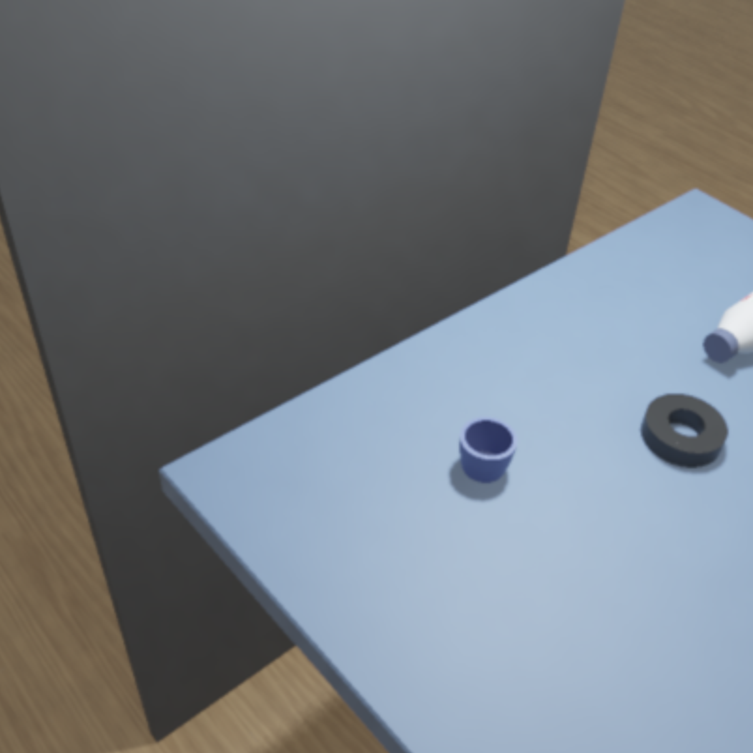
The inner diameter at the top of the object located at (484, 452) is 3.9 centimeters.
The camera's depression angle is 43 degrees.
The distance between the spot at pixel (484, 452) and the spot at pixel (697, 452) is 17.6 centimeters.
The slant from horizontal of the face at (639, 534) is 0 degrees.
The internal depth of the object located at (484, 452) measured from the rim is 3.3 centimeters.
